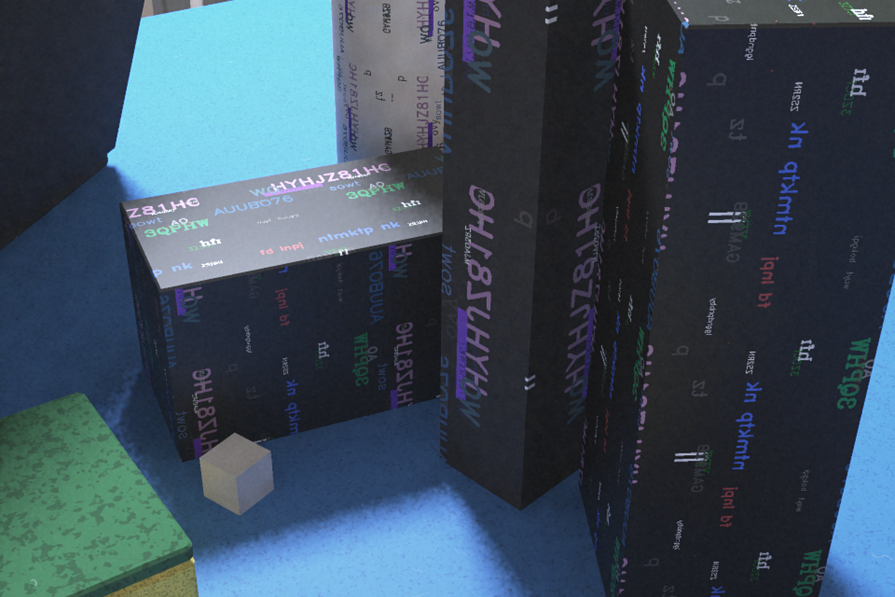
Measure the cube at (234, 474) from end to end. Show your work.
Real span ≈ 2.8 cm
Opposite edges: (206, 496), (267, 450)
Span in the image = √((267 − 206)² + (496 − 450)²) = 76 px
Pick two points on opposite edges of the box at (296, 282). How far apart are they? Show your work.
Real span ≈ 9.9 cm
Opposite edges: (277, 175), (322, 426)
Span in the image = √((322 − 277)² + (426 − 175)²) = 255 px
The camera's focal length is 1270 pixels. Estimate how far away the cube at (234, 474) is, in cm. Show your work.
Depth = focal length × real span / span in the image = 1270 × 2.8 / 76 = 46.8 cm
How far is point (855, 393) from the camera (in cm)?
35.2
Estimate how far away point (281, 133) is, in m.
0.70
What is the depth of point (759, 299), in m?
0.33
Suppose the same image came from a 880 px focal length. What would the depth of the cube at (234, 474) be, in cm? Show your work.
Depth = focal length × real span / span in the image = 880 × 2.8 / 76 = 32.4 cm
